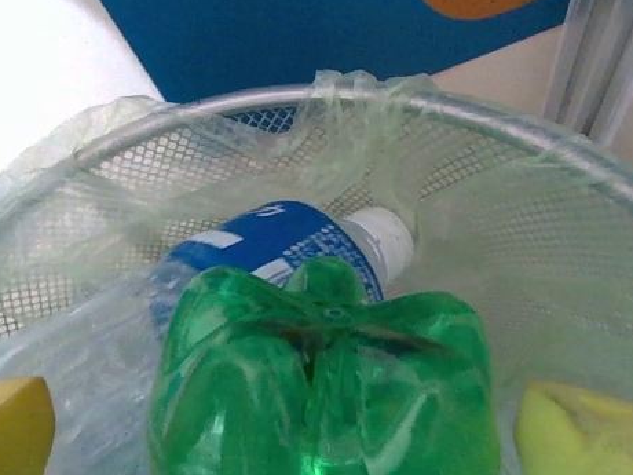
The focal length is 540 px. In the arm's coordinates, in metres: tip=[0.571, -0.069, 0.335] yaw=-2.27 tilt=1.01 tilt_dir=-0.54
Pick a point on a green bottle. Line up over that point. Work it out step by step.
Green bottle: pixel (321, 419)
Where the gripper would land: (284, 405)
Error right in the picture: about 0.007 m
Error up in the picture: about -0.004 m
Picture right, in the arm's axes = (cos(yaw), sin(yaw)) = (cos(-2.27), sin(-2.27)) = (-0.644, -0.765)
Picture up, in the arm's axes = (-sin(yaw), cos(yaw)) = (0.765, -0.644)
Move = error right * picture right + error up * picture up = 0.007 * (-0.644, -0.765) + (-0.004) * (0.765, -0.644) = (-0.008, -0.003) m
Goal = tip + move = (0.571, -0.069) + (-0.008, -0.003) = (0.563, -0.072) m
Distance to move = sqrt((-0.008)^2 + (-0.003)^2) = 0.009 m
Lined up to begin with (within 0.02 m)? 0.009 < 0.02, so yes
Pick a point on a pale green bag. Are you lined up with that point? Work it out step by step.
Pale green bag: pixel (47, 198)
Where the gripper would land: (284, 405)
Error right in the picture: about -0.089 m
Error up in the picture: about 0.074 m
Picture right, in the arm's axes = (cos(yaw), sin(yaw)) = (cos(-2.27), sin(-2.27)) = (-0.644, -0.765)
Picture up, in the arm's axes = (-sin(yaw), cos(yaw)) = (0.765, -0.644)
Move = error right * picture right + error up * picture up = -0.089 * (-0.644, -0.765) + 0.074 * (0.765, -0.644) = (0.114, 0.020) m
Goal = tip + move = (0.571, -0.069) + (0.114, 0.020) = (0.685, -0.049) m
Distance to move = sqrt(0.114^2 + 0.020^2) = 0.116 m
Lined up (within 0.02 m)? 0.116 >= 0.02, so no
